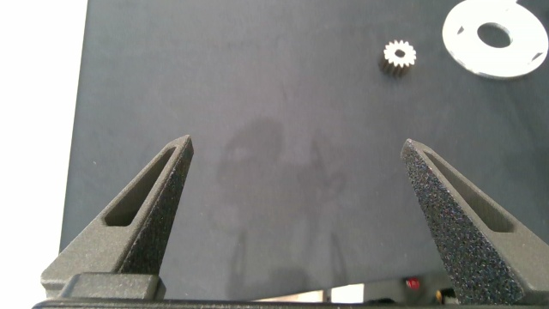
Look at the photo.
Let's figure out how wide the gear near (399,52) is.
Around 4.1 cm.
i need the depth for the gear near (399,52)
Around 38.1 cm.
